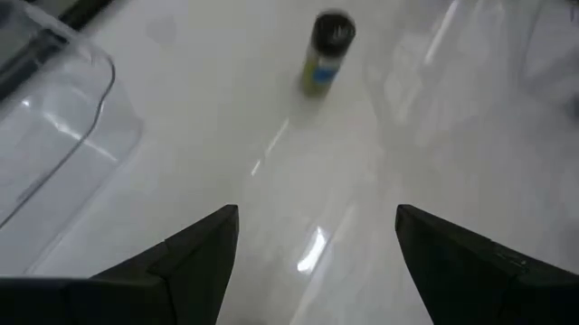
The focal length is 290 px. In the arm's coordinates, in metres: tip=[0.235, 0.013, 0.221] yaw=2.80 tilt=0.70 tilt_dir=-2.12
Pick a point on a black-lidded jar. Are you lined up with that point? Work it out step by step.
Black-lidded jar: at (335, 28)
Where the gripper would land if lowered vertically: (267, 250)
Gap right in the image ≈ 0.055 m
Gap up in the image ≈ 0.213 m
Image right, in the arm's axes = (cos(yaw), sin(yaw)) = (cos(2.80), sin(2.80)) = (-0.942, 0.335)
Image up, in the arm's axes = (-sin(yaw), cos(yaw)) = (-0.335, -0.942)
Move = gap right * image right + gap up * image up = 0.055 * (-0.942, 0.335) + 0.213 * (-0.335, -0.942) = (-0.123, -0.182) m
Target = tip + move = (0.235, 0.013) + (-0.123, -0.182) = (0.112, -0.169) m
Length of the move = sqrt((-0.123)^2 + (-0.182)^2) = 0.220 m
Lined up (within 0.02 m)? 0.220 >= 0.02, so no
